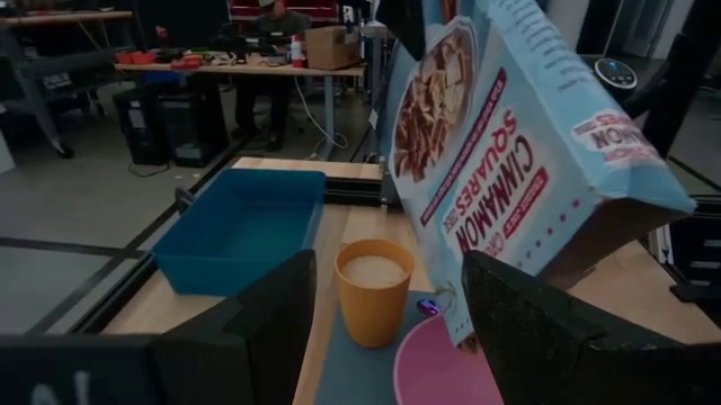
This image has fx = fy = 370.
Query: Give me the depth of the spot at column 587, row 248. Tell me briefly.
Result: The z-distance from the camera to the spot at column 587, row 248 is 16.9 cm.
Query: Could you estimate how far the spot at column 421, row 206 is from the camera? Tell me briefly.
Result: The camera sees the spot at column 421, row 206 at a depth of 33.0 cm.
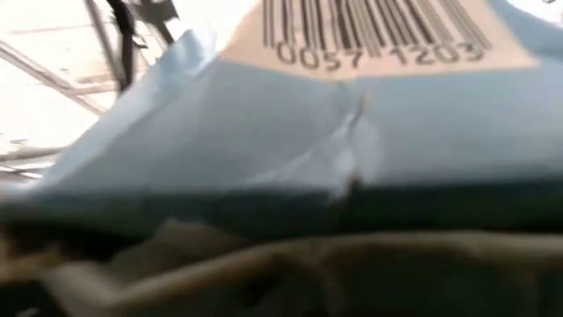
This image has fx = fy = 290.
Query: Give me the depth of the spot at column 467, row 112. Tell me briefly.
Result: The z-distance from the camera to the spot at column 467, row 112 is 6.2 cm.
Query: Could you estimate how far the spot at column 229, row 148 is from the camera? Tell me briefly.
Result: The camera sees the spot at column 229, row 148 at a depth of 6.3 cm.
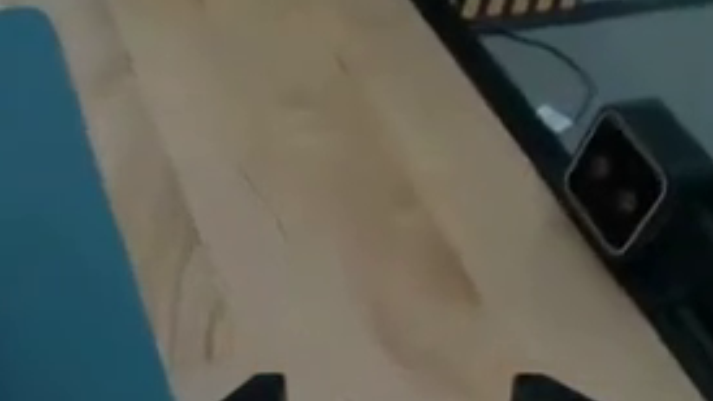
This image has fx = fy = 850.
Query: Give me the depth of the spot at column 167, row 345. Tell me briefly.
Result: The z-distance from the camera to the spot at column 167, row 345 is 28.8 cm.
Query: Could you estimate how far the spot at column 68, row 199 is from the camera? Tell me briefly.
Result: The camera sees the spot at column 68, row 199 at a depth of 32.7 cm.
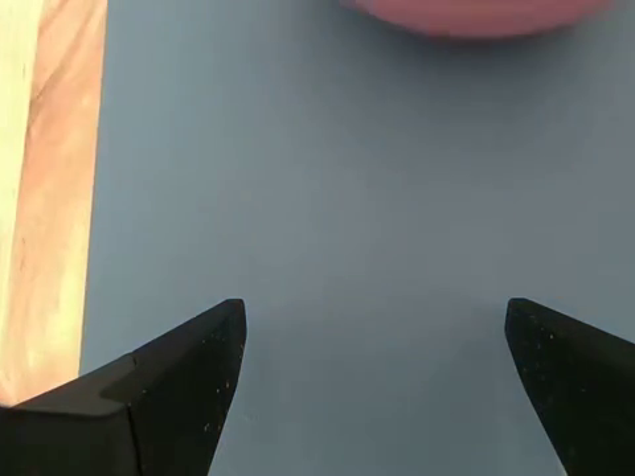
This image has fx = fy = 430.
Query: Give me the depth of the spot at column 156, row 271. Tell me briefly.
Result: The z-distance from the camera to the spot at column 156, row 271 is 13.7 cm.
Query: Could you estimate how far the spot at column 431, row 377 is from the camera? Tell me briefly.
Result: The camera sees the spot at column 431, row 377 at a depth of 11.8 cm.
